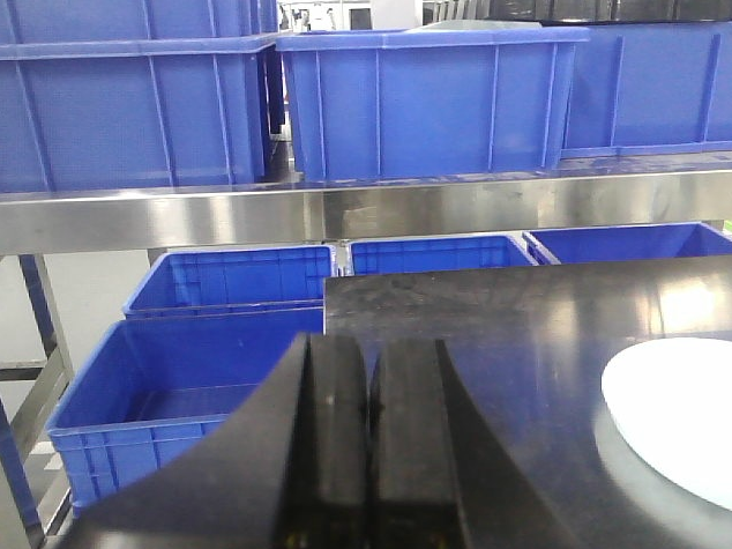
Need the closer of point (379, 340) and point (418, 90) to the camera.
Answer: point (379, 340)
Estimate depth: point (247, 311). Answer in cm. Digits only.
Answer: 113.5
Which of point (491, 424) and point (152, 72) is at the greater distance from the camera?
Answer: point (152, 72)
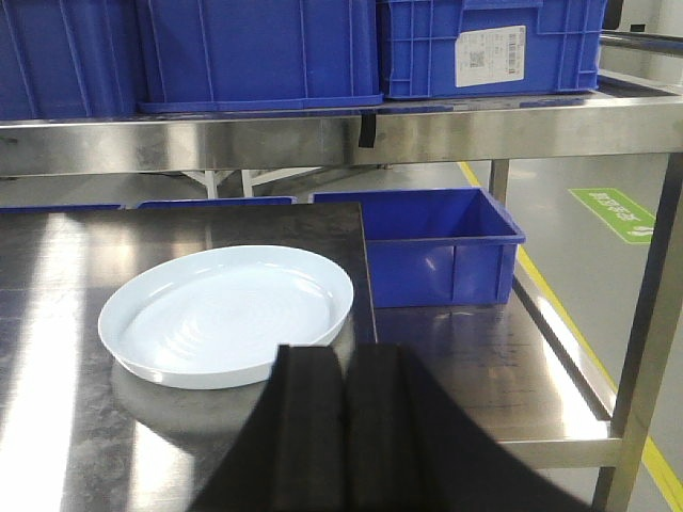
Need the closer of point (351, 234) and point (346, 430) to the camera.
Answer: point (346, 430)
Estimate depth: point (540, 396). Answer in cm. Digits only.
Answer: 88.6
Which of point (90, 350) and point (120, 480) is at the greater distance from the camera?
Answer: point (90, 350)
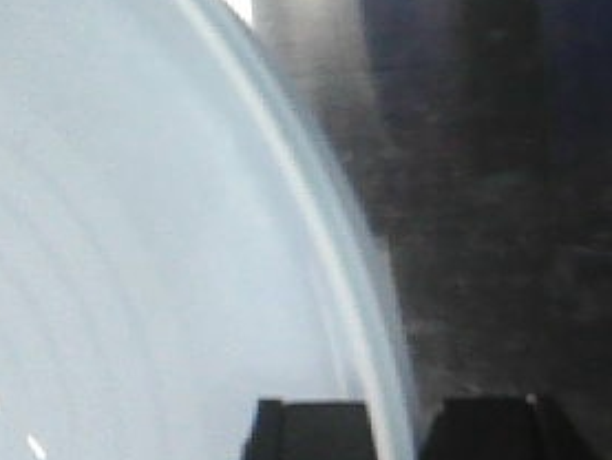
Need the closer of point (496, 3) and point (51, 127) to the camera.
Answer: point (51, 127)
Estimate depth: point (197, 277). Answer in cm. Digits only.
Answer: 16.2
Which of point (142, 109) and point (449, 82) is at the greater distance from the camera?
Answer: point (449, 82)
